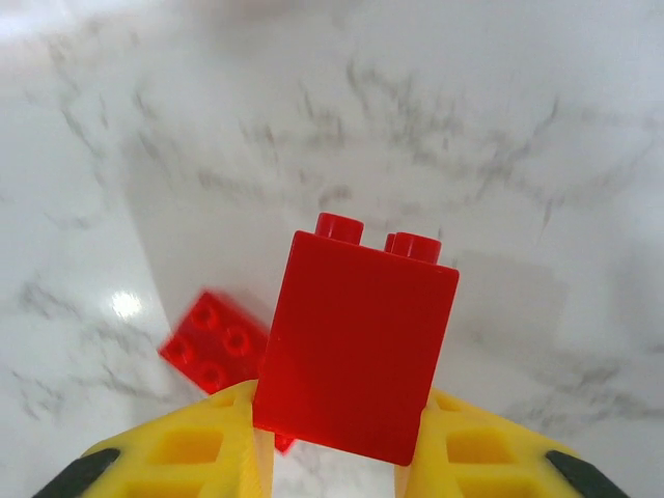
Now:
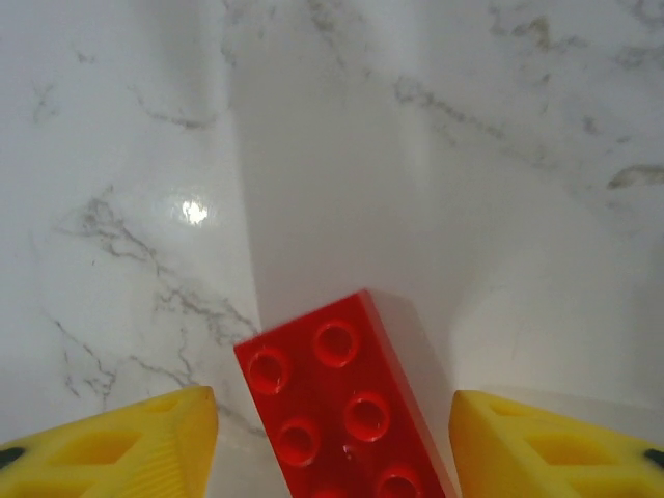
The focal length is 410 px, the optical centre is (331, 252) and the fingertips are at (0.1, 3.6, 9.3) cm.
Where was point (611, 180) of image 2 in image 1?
[319, 201]
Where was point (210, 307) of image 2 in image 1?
[119, 333]
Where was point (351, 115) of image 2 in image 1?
[180, 200]
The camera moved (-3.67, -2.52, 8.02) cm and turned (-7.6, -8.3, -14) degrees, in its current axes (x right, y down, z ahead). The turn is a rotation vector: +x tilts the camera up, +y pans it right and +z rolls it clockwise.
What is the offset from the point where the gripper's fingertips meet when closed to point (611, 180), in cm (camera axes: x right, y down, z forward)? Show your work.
Same point in image 1: (319, 201)
Lens distortion: small
With the camera's turn undone = (319, 201) rotated by (7.6, 8.3, 14) degrees = (399, 150)
Disparity in x = 399 - 611 = -212 px
Pixels from centre = 399 - 331 = 68 px
Depth = (focal length * move right - pixels from centre * move ahead) / disparity = (410 * (-3.67) - 68 * 8.02) / (-212) = (-1504.7 - 545.36) / (-212) = -2050.06 / (-212) = 9.7 cm
Right of the camera = (x - centre x) * depth / focal length = (611 - 331) * 9.7 / 410 = 6.6 cm
Down from the camera = (y - centre y) * depth / focal length = (180 - 252) * 9.7 / 410 = -1.7 cm
Offset = (right, down, depth) - fingertips = (6.6, -1.7, 9.7) - (0.1, 3.6, 9.3) = (6.5, -5.3, 0.4) cm
Between the fingers? no
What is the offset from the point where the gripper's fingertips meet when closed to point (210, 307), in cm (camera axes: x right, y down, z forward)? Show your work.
Same point in image 1: (119, 333)
Lens distortion: small
With the camera's turn undone = (119, 333) rotated by (7.6, 8.3, 14) degrees = (185, 232)
Disparity in y = 232 - 307 = -75 px
Pixels from centre = 232 - 252 = -20 px
Depth = (focal length * move down - pixels from centre * move ahead) / disparity = (410 * (-2.52) - (-20) * 8.02) / (-75) = (-1033.2 - (-160.4)) / (-75) = -872.8 / (-75) = 11.6 cm
Right of the camera = (x - centre x) * depth / focal length = (210 - 331) * 11.6 / 410 = -3.4 cm
Down from the camera = (y - centre y) * depth / focal length = (307 - 252) * 11.6 / 410 = 1.6 cm
Offset = (right, down, depth) - fingertips = (-3.4, 1.6, 11.6) - (0.1, 3.6, 9.3) = (-3.5, -2.0, 2.3) cm
Between the fingers? no
